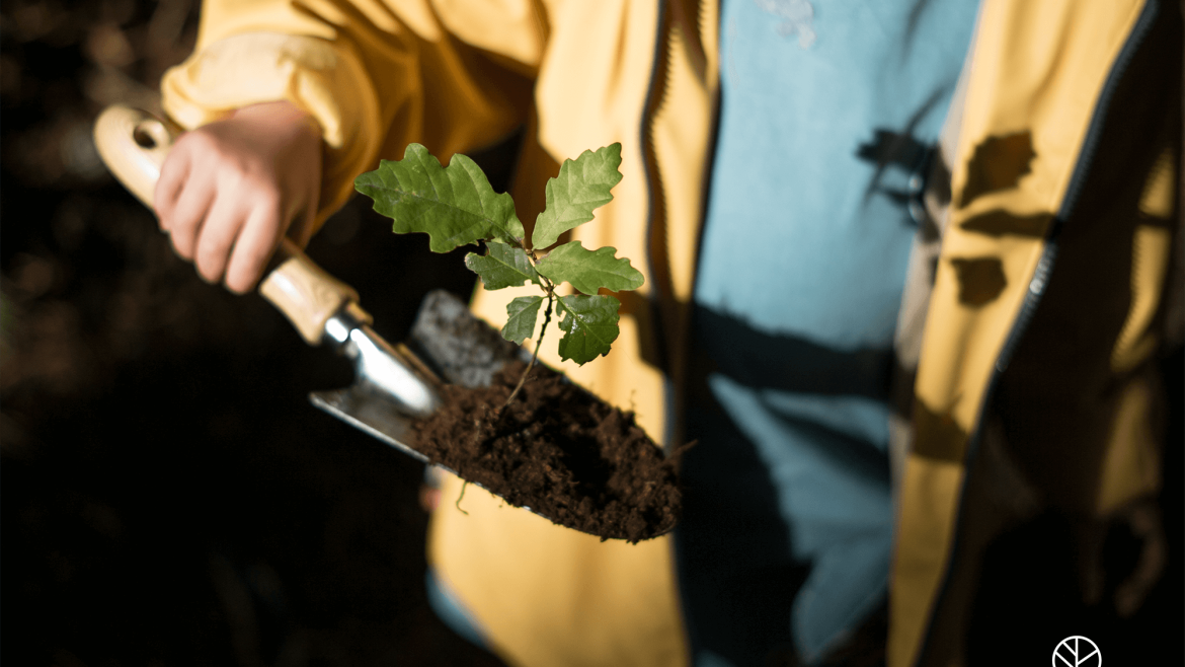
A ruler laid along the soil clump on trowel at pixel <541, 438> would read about 13.8 centimetres.
